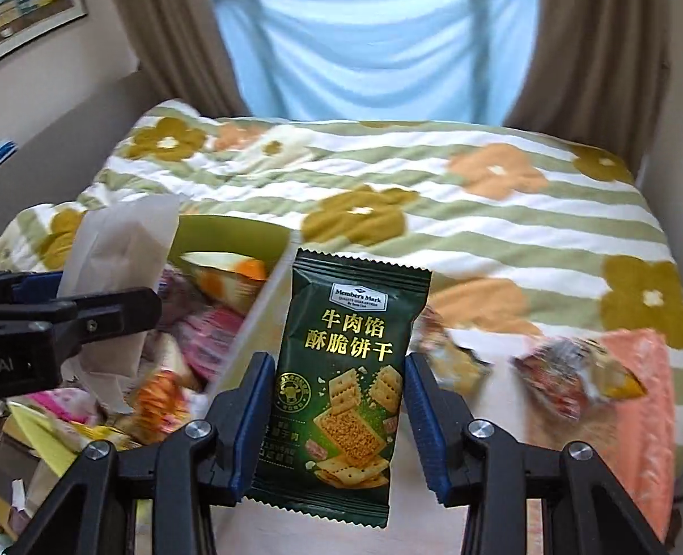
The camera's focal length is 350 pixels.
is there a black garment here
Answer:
no
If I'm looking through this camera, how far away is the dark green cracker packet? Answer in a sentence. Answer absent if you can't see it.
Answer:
Seen from the camera, the dark green cracker packet lies at a depth of 10.7 centimeters.
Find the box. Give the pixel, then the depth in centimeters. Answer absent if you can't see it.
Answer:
(221, 233), 34.1 centimeters
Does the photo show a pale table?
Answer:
yes
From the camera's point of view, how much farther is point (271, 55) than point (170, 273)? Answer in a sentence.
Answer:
The camera's distance to point (271, 55) is greater than its distance to point (170, 273) by 87.0 centimeters.
